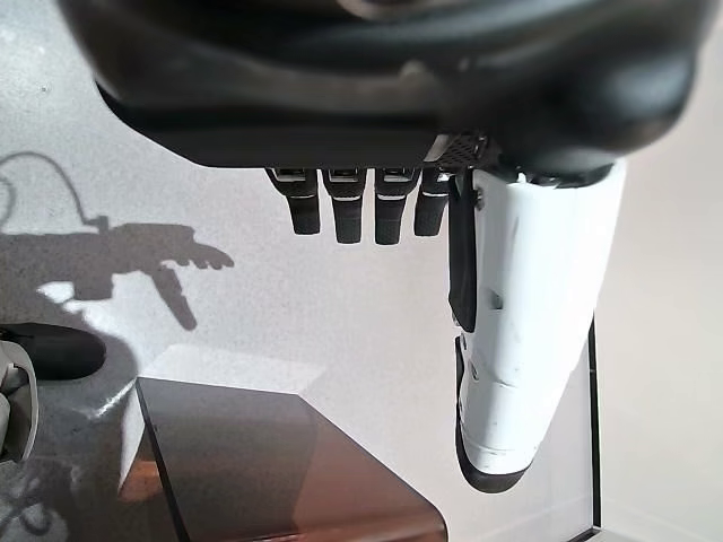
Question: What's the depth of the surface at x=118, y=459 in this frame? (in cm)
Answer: Maybe 50.5 cm.

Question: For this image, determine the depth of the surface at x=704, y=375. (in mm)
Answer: It's 1240 mm away.

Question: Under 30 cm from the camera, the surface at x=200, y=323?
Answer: No

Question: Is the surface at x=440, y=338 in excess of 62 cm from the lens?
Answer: Yes

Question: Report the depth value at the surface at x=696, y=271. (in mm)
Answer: Estimated at 1266 mm.

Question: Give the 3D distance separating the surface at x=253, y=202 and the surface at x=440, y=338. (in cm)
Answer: Roughly 58.4 cm in a straight line.

